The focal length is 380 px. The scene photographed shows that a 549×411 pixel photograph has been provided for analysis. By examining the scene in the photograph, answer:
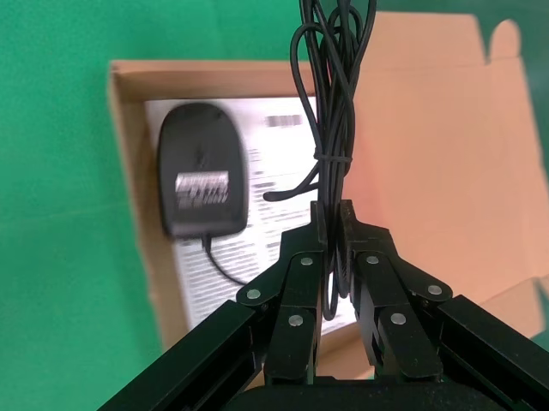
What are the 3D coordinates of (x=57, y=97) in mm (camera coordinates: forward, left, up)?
(265, 145, 73)

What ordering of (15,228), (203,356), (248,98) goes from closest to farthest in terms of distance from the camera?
(203,356) < (15,228) < (248,98)

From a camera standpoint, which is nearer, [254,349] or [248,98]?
[254,349]

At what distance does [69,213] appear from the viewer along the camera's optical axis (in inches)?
10.05

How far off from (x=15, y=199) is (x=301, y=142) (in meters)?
0.21

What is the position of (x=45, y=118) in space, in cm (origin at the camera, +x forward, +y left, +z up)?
(25.9, 15.0, 5.7)

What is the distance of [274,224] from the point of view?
0.31 m

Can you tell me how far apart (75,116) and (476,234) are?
0.34 metres

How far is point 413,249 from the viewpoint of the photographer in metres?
0.30

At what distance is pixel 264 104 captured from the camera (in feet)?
1.05

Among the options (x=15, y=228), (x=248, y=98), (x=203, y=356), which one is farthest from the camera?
(x=248, y=98)

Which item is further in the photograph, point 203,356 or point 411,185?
point 411,185

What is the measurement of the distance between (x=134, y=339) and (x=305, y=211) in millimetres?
160

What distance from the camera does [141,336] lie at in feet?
0.85

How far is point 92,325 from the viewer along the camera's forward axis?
9.81 inches

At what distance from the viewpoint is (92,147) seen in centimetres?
26.8

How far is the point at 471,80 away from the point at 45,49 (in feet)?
1.19

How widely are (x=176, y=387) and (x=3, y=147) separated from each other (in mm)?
238

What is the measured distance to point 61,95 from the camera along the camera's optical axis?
0.873 ft

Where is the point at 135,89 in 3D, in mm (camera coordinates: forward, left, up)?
(265, 95, 79)

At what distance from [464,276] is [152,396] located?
1.019ft

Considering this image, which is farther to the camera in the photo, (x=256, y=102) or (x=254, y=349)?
(x=256, y=102)

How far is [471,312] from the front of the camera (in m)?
0.09
